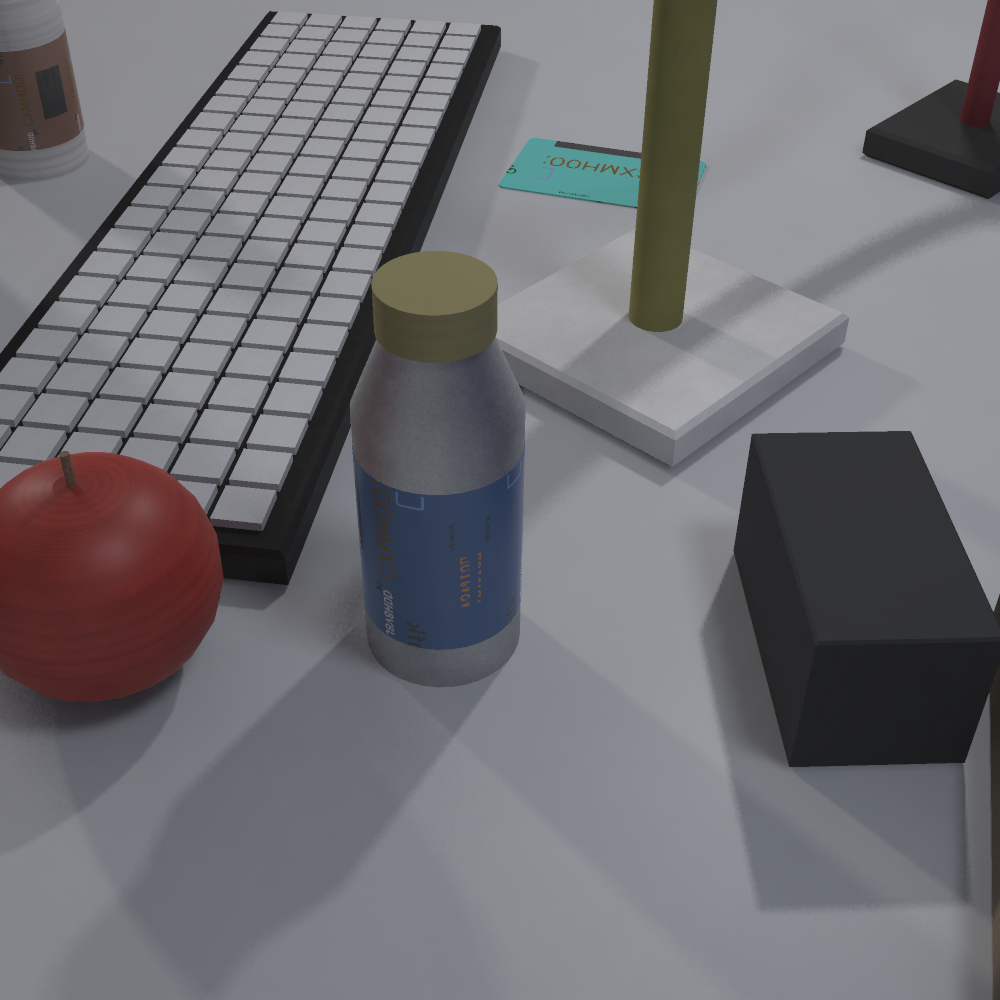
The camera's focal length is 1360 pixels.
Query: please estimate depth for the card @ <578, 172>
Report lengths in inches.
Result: 24.7 inches.
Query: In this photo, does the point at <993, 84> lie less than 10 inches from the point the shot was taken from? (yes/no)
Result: No.
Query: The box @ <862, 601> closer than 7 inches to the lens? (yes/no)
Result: No.
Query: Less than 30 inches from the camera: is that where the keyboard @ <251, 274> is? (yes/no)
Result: Yes.
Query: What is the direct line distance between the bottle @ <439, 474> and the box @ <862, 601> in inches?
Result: 4.3 inches.
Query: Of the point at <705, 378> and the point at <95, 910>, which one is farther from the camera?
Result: The point at <705, 378>.
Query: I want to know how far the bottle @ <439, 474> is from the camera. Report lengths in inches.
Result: 13.1 inches.
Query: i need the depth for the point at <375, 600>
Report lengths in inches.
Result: 14.6 inches.
